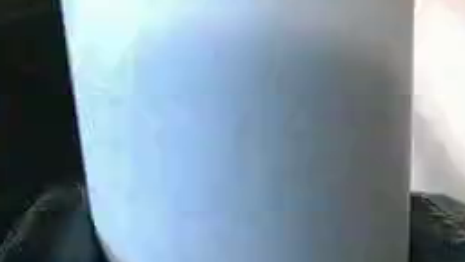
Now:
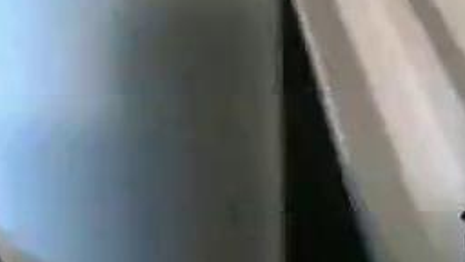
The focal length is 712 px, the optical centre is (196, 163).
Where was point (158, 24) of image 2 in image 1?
moved
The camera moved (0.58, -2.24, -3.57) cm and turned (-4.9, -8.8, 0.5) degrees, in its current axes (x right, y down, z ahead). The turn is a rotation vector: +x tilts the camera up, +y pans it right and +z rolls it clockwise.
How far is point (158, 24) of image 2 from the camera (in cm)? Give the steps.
Match in image 1: it moved, so can't triangulate
Depth by eye ≈ 7.4 cm
